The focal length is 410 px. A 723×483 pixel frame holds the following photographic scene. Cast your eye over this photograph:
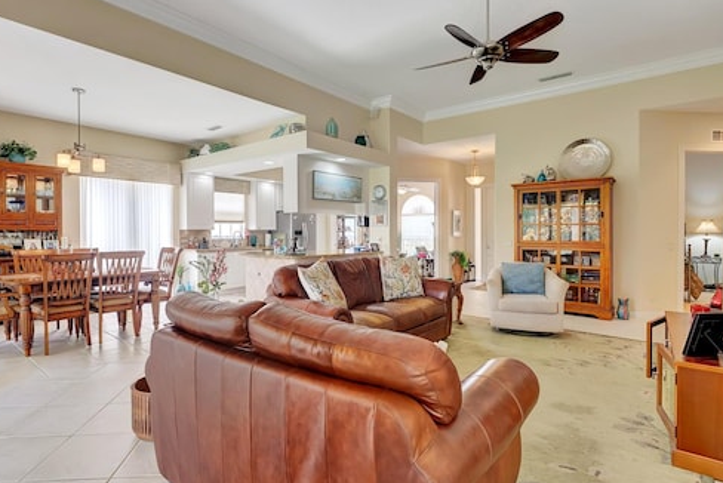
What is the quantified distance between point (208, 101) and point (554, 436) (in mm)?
4762

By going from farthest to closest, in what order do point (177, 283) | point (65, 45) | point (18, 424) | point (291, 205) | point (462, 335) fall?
point (177, 283) → point (291, 205) → point (462, 335) → point (65, 45) → point (18, 424)

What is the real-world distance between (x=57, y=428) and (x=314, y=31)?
413 cm

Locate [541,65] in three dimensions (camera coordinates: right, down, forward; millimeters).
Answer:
(2306, -2277, 5454)

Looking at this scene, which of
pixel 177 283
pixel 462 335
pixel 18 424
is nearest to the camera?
pixel 18 424

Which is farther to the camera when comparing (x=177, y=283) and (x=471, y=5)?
(x=177, y=283)

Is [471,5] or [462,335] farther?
[462,335]

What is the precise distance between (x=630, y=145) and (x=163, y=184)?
23.5 feet

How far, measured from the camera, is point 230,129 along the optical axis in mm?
6315

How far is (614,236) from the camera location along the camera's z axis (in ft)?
19.5

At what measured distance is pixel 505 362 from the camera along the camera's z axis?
1623 millimetres

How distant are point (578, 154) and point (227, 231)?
6210 mm

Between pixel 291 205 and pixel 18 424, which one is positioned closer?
pixel 18 424

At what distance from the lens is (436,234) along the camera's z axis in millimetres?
8780

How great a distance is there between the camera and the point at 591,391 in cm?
318

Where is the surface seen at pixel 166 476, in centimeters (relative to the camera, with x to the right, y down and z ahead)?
(-88, 105, 180)

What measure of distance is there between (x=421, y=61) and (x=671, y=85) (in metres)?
3.23

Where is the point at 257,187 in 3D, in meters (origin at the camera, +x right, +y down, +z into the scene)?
(-2.18, -1.12, 8.32)

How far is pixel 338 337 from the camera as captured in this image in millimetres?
1237

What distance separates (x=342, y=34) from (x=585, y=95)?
3766 millimetres

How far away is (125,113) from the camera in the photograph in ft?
17.3

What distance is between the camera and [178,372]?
1630mm

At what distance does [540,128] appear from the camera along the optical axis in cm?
641
